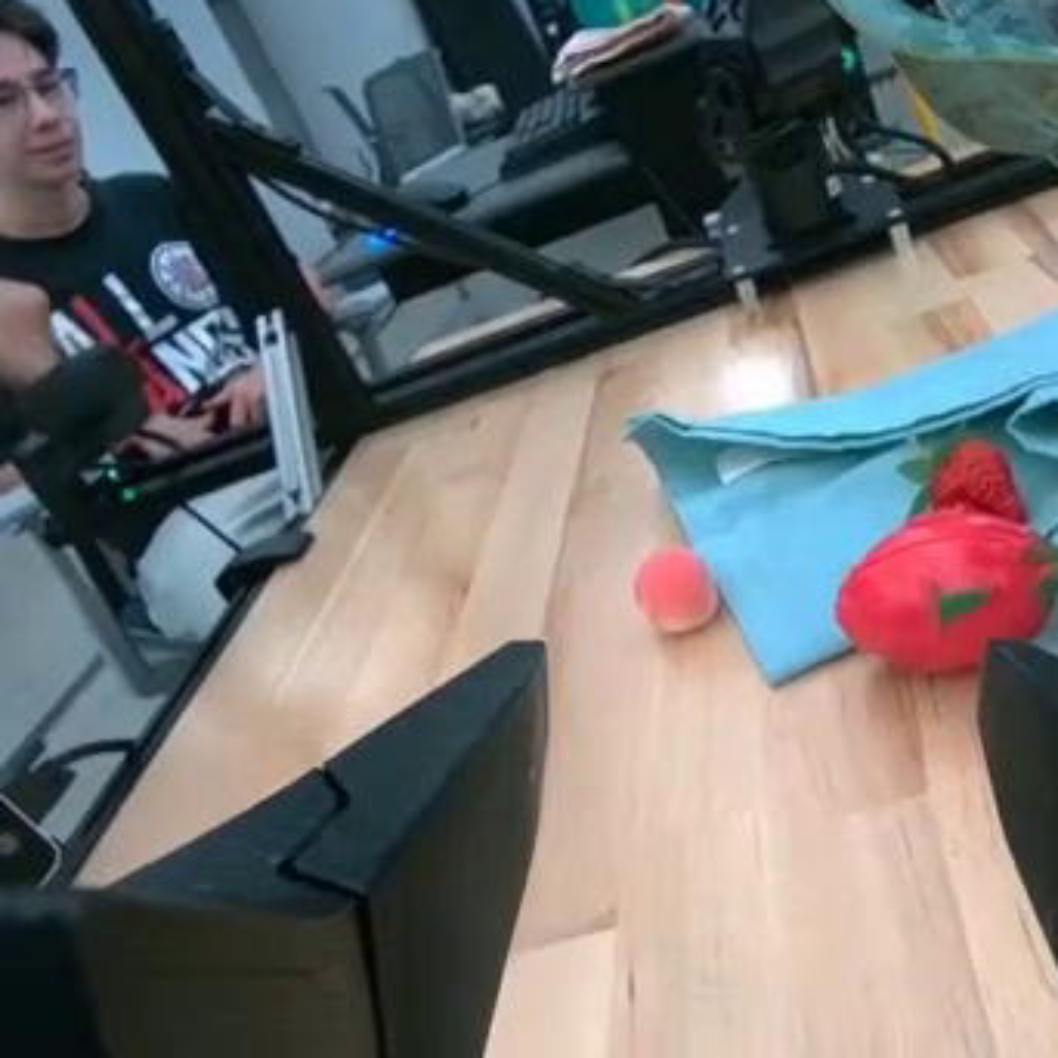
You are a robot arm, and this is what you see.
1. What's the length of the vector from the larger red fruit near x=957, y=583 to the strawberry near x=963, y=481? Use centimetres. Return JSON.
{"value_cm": 9.2}
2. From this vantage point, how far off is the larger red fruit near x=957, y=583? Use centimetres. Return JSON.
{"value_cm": 29.3}
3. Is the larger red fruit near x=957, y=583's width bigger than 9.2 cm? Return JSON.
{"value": false}
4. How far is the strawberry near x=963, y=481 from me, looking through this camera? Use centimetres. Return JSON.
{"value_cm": 37.6}
